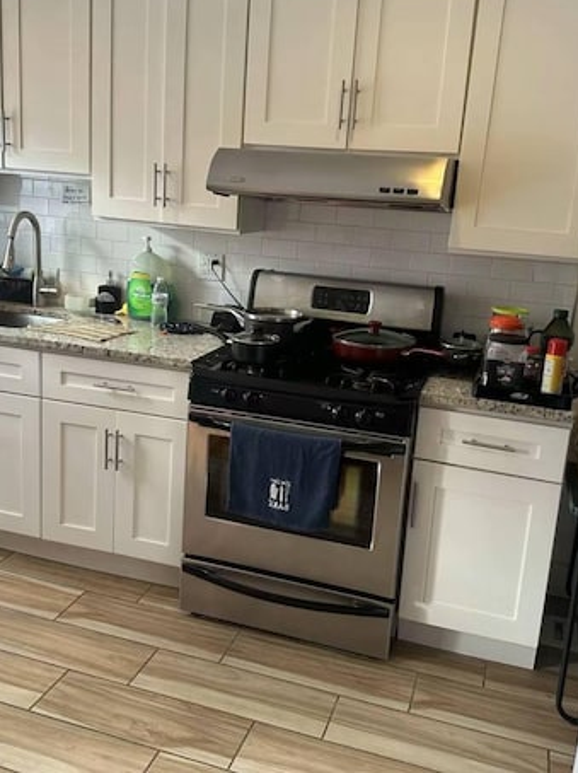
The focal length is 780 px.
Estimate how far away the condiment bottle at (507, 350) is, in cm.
249.6
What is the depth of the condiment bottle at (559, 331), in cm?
272.5
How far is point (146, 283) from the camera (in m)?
3.318
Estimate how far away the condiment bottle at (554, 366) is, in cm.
244.7
